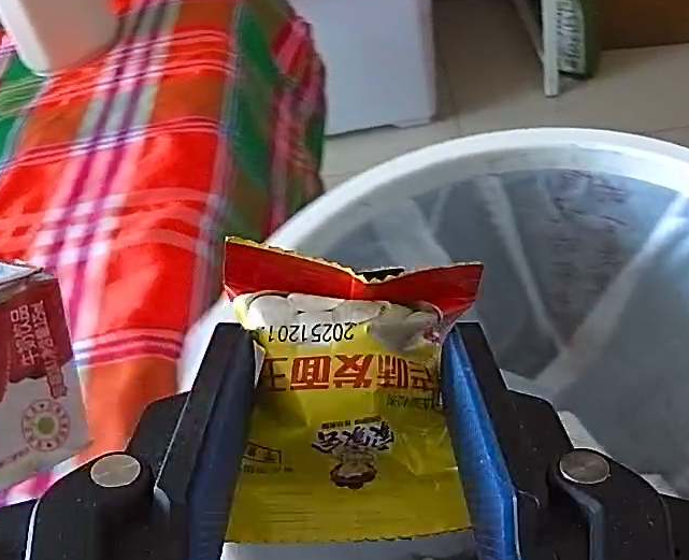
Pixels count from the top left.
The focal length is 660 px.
Question: Checking: how far is the spot at pixel <573, 197> from my camera right now?
Answer: 275 mm

Question: Checking: how far is the spot at pixel <184, 536> from my camera right now?
Answer: 74 mm

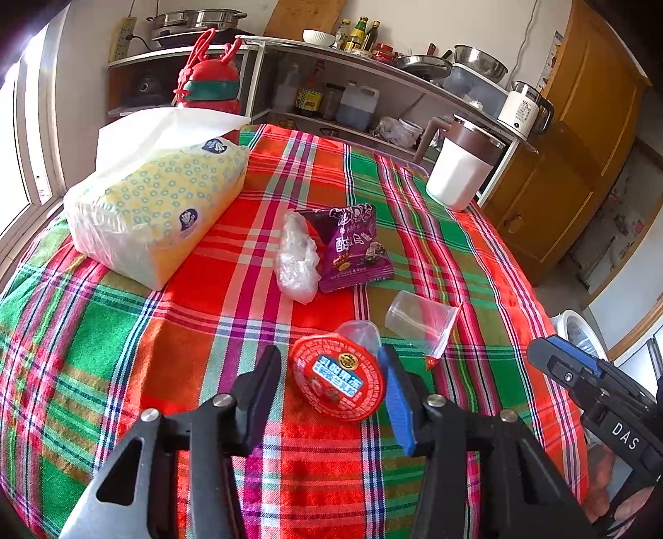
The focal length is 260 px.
Question: Checking: how far is the spot at pixel <118, 225> from my camera right now?
Answer: 98 mm

Question: Checking: how far is the spot at pixel <497, 196> from my camera right now?
Answer: 979 mm

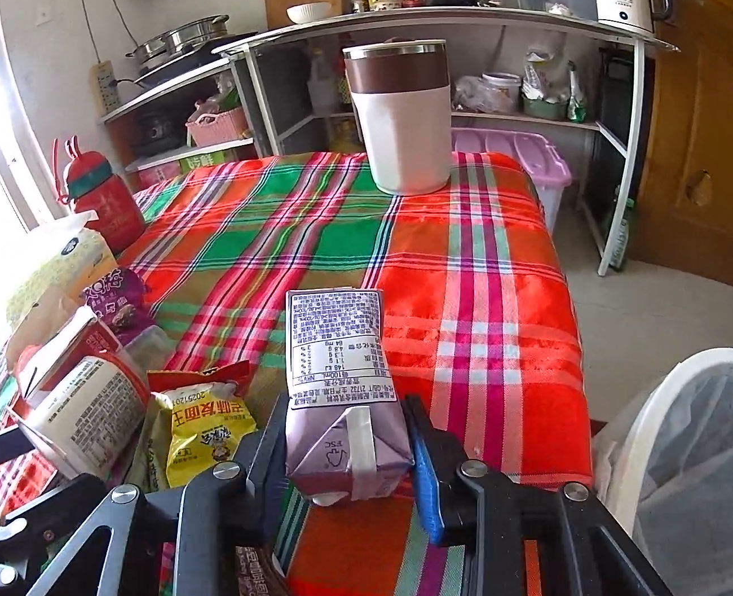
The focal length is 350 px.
Question: Checking: how far is the spot at pixel <563, 346> from my camera right now?
Answer: 160 mm

Question: Checking: how far is the spot at pixel <93, 426> from my camera right now?
Answer: 109 mm

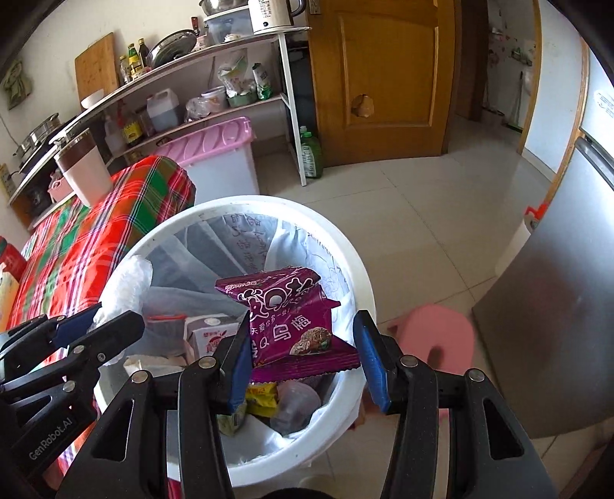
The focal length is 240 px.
Question: Checking: how far is the spot at pixel <469, 177> from my camera right now?
Answer: 1046 mm

Question: Checking: how far is the spot at pixel <388, 136> from my camera right now?
Answer: 1041 mm

